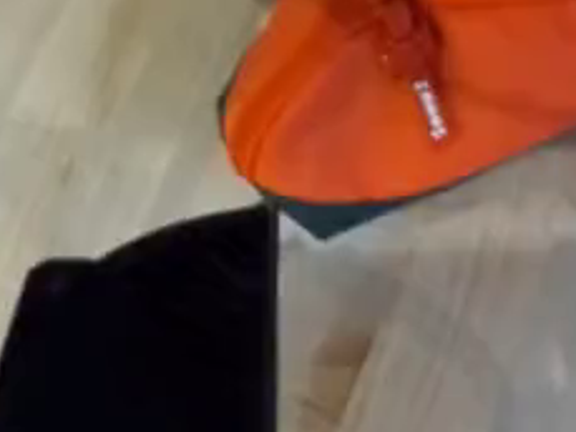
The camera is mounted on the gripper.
Q1. what depth is point [310, 360] at
A. 12 cm
B. 17 cm
C. 25 cm
D. 37 cm
A1. D.

Q2. checking depth order, point [526, 94] or point [71, 43] nearer the camera?
A. point [71, 43]
B. point [526, 94]
A2. B.

Q3. need distance point [310, 360] to point [569, 415]
A. 39 cm
B. 10 cm
C. 77 cm
D. 20 cm
A3. B.

Q4. Point [544, 21] vs point [569, 415]: is the first one nearer the camera?
A. Yes
B. No
A4. A.

Q5. Camera distance of point [290, 295]?
A. 288 cm
B. 74 cm
C. 146 cm
D. 37 cm
A5. D.

Q6. Checking: how far is point [49, 202] from my camera right now?
A. 22 cm
B. 39 cm
A6. B.

Q7. If I drew a straight line from point [49, 202] to point [526, 94], how long would it be?
A. 11 cm
B. 6 cm
C. 36 cm
D. 20 cm
A7. D.

